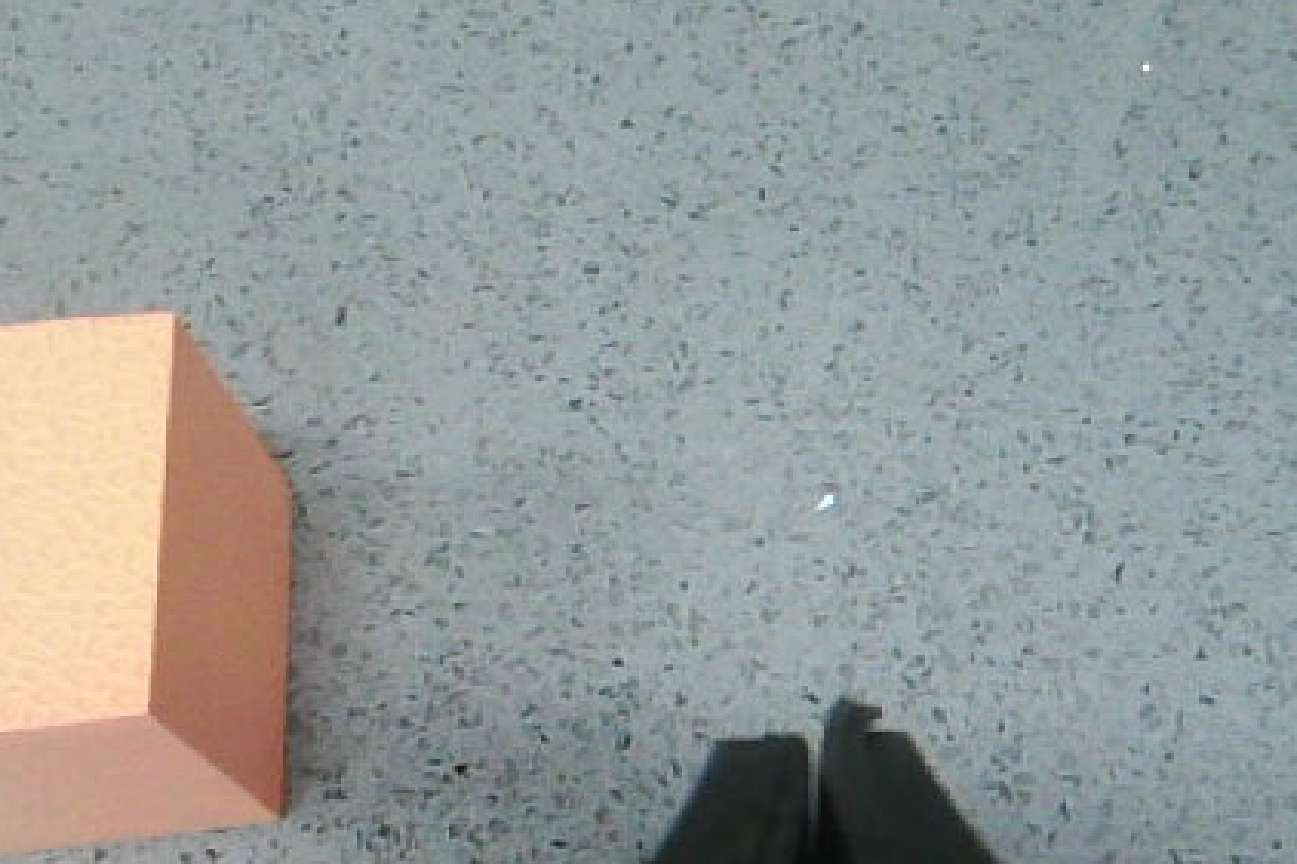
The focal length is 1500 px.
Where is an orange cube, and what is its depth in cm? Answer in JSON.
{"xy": [53, 499], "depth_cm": 20.3}
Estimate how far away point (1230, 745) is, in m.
0.255
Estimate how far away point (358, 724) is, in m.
0.253
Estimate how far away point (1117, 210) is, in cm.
30.1
